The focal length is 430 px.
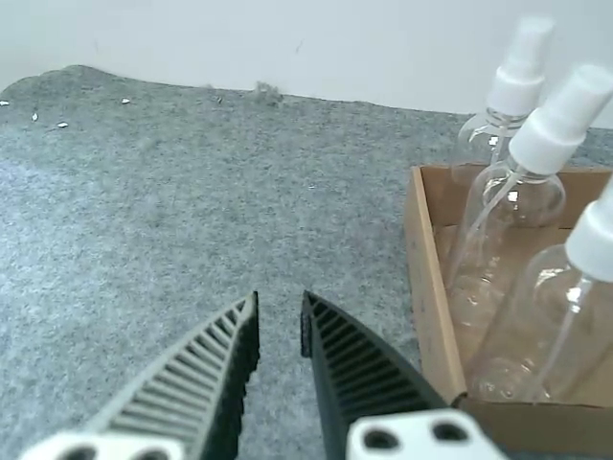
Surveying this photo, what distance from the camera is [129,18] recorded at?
444 millimetres

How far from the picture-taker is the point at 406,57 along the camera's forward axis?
0.42m

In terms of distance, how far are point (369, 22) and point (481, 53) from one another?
0.11m

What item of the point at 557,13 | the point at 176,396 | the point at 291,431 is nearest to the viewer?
the point at 176,396

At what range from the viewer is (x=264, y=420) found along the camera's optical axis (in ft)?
0.77

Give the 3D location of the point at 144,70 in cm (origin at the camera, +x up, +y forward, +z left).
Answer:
(17.0, 47.0, 16.7)

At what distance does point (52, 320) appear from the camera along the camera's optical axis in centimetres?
26.9

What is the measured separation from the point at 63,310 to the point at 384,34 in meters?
0.36

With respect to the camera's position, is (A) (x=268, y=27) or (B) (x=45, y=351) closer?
(B) (x=45, y=351)

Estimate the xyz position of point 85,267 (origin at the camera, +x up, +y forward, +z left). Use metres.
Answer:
(-0.027, 0.293, 0.144)

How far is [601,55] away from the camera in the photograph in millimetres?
397

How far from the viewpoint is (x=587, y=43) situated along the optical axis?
0.39m

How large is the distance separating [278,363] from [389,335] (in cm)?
7.3

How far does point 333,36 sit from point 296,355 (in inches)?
12.28

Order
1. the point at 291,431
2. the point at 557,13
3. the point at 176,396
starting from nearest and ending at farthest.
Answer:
1. the point at 176,396
2. the point at 291,431
3. the point at 557,13

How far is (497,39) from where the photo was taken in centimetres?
40.2

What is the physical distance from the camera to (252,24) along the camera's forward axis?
43.2cm

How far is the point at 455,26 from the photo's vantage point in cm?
39.8

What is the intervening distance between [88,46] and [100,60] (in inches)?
0.67

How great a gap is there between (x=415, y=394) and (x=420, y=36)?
39.1cm

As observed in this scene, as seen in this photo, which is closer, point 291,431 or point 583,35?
point 291,431

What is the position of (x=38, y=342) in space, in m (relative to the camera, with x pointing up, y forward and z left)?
(-0.068, 0.261, 0.156)
